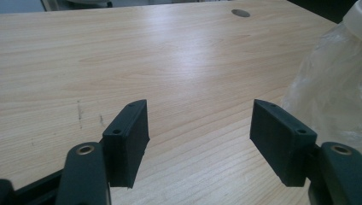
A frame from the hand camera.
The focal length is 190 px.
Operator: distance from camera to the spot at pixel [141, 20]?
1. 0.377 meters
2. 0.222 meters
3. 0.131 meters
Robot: 1. 0.377 meters
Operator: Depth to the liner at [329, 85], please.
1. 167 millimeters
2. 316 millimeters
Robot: 1. 167 millimeters
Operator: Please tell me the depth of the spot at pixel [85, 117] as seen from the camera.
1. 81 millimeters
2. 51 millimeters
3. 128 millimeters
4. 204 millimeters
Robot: 4. 204 millimeters
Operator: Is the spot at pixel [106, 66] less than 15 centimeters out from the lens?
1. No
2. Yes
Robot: 1. No
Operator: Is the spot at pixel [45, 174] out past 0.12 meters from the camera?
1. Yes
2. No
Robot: 1. Yes
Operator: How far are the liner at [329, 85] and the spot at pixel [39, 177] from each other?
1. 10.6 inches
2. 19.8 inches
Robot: 1. 10.6 inches
